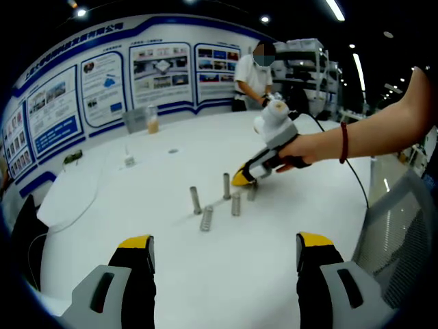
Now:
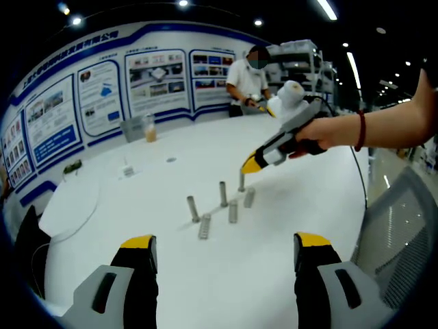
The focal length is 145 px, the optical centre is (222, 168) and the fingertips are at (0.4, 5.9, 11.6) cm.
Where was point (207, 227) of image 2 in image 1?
[209, 220]
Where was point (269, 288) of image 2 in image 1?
[271, 284]
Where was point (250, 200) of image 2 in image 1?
[254, 194]
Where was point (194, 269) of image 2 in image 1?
[195, 262]
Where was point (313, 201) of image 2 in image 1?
[314, 199]
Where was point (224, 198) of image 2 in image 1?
[227, 190]
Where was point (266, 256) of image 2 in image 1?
[269, 251]
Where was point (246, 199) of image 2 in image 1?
[250, 193]
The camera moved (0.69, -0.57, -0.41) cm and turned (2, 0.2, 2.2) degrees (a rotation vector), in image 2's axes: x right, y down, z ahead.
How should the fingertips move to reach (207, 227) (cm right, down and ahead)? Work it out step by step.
Match in image 1: (209, 220)
Lens distortion: small
With the camera's turn undone = (209, 220) rotated by (-2, -0.2, -2.2) degrees = (210, 226)
Shift in x = 210 - 207 = 3 px, too small to triangulate
Depth by eye ≈ 24.8 cm
Right of the camera ≈ -2.8 cm
Down from the camera ≈ 10.9 cm
Offset = (right, down, depth) - fingertips = (-2.8, 10.9, 24.8) - (0.4, 5.9, 11.6) = (-3.2, 5.0, 13.2) cm
Is that point where the fingertips would close? no
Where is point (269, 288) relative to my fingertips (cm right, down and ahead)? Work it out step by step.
Match in image 1: (271, 284)
Lens distortion: too large to triangulate
Depth by eye ≈ 13.7 cm
Right of the camera ≈ 6.4 cm
Down from the camera ≈ 16.2 cm
Offset = (right, down, depth) - fingertips = (6.4, 16.2, 13.7) - (0.4, 5.9, 11.6) = (6.0, 10.3, 2.1) cm
Is that point where the fingertips would close? no
